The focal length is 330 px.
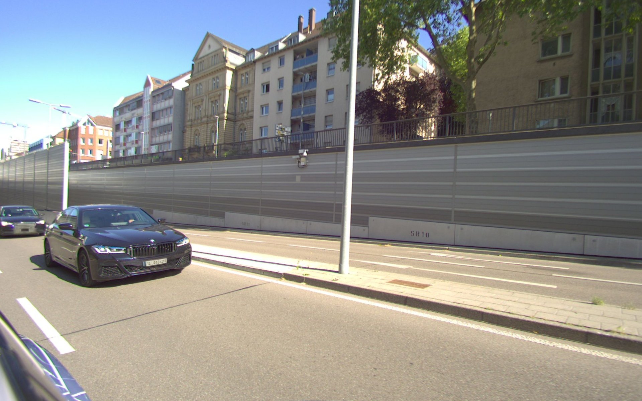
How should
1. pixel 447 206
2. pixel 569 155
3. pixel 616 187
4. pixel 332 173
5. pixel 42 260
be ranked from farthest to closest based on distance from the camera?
pixel 332 173 > pixel 447 206 > pixel 569 155 > pixel 616 187 > pixel 42 260

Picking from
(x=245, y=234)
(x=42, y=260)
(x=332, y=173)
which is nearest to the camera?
(x=42, y=260)

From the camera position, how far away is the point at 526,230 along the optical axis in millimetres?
11540

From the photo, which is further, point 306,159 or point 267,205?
point 267,205

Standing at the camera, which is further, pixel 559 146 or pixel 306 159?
pixel 306 159

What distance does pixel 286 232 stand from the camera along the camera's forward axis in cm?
1943

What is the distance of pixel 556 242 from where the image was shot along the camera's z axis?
10.9 m

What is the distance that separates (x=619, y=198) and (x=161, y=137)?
210ft

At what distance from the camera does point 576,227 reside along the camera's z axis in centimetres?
1065

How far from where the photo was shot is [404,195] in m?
14.6

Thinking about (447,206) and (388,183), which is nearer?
(447,206)

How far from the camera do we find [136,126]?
6806 cm

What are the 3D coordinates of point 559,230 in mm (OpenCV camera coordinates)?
(8008, 993, 10954)

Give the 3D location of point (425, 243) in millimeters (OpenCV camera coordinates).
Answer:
(4593, 1798, 13955)

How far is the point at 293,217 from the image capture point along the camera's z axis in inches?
751

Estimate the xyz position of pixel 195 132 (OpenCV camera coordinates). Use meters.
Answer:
(-19.28, -10.34, 53.27)

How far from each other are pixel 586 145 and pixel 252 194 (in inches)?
665

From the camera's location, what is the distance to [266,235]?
19.5 meters

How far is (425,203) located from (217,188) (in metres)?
15.7

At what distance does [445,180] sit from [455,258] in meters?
4.07

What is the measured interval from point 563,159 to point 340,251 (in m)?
7.91

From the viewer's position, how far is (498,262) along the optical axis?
9.68 metres

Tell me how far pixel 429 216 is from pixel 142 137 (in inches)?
2574
